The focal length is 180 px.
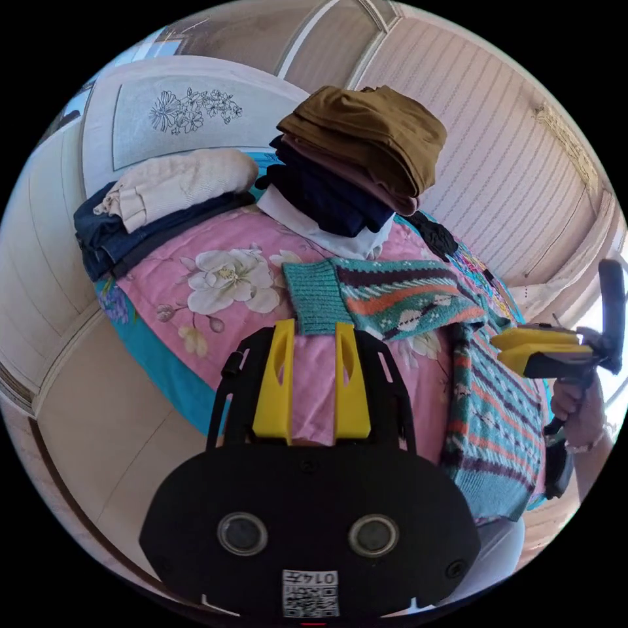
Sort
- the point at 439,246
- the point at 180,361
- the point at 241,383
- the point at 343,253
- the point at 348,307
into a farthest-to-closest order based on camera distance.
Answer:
the point at 439,246 → the point at 343,253 → the point at 348,307 → the point at 180,361 → the point at 241,383

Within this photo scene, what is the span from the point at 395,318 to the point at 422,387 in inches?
4.84

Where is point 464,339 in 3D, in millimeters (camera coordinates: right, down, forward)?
(305, 36, 307)

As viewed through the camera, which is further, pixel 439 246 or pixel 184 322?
pixel 439 246

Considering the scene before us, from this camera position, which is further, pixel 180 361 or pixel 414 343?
pixel 414 343

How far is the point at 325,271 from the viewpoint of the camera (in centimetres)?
30.2

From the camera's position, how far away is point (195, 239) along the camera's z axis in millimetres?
270

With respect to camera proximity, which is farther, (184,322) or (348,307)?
(348,307)

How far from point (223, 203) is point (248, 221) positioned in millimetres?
84

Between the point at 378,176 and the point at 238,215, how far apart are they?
0.959 feet

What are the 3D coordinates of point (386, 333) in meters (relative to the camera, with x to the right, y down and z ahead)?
(0.111, 0.019, 0.277)

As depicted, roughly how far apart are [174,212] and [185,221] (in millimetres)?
40

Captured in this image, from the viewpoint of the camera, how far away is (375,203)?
30.3 cm

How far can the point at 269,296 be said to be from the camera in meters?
0.254

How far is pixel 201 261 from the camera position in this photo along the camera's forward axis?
0.248m

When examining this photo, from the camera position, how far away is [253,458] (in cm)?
4.7

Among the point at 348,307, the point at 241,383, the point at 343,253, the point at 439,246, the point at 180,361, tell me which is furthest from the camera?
the point at 439,246

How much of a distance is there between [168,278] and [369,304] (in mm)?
318

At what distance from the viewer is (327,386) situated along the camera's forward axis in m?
0.217

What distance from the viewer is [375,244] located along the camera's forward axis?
0.369m

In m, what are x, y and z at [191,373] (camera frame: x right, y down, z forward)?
(-0.154, 0.064, 0.195)

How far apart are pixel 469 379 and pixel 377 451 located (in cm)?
32.2

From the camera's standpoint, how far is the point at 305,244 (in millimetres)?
343
